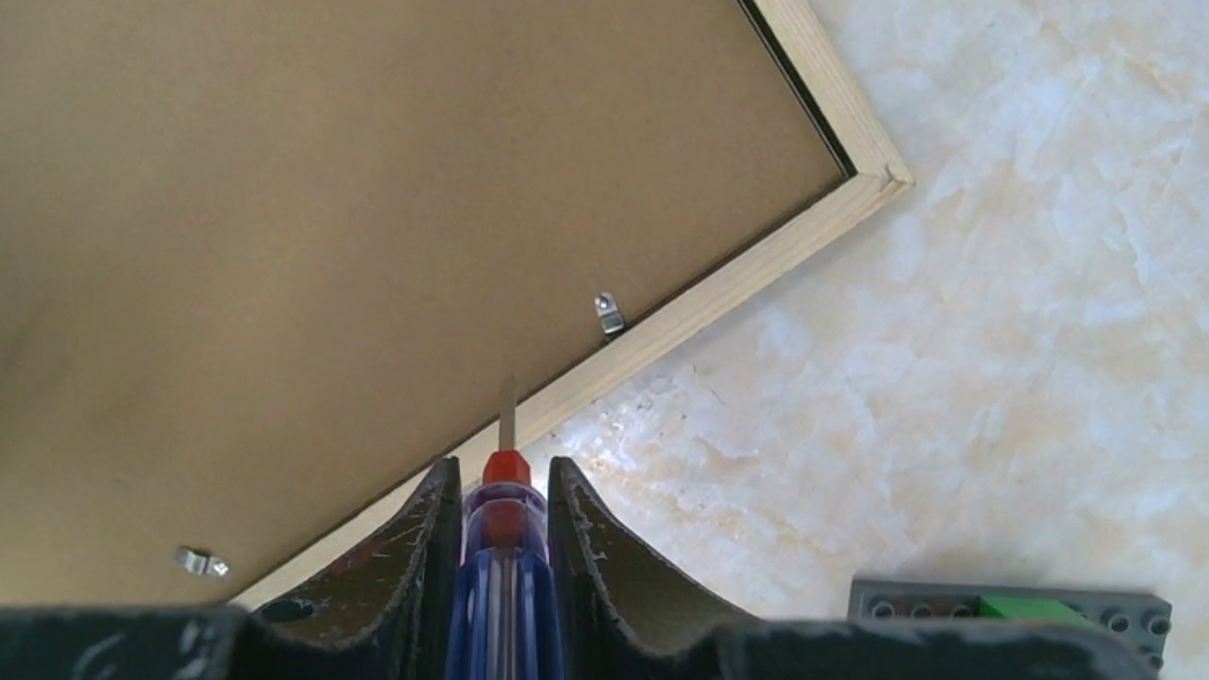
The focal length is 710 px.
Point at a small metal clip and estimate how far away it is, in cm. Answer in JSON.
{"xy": [200, 563], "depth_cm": 28.7}
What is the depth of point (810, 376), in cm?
28.2
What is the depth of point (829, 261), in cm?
27.4
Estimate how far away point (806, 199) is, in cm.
26.9
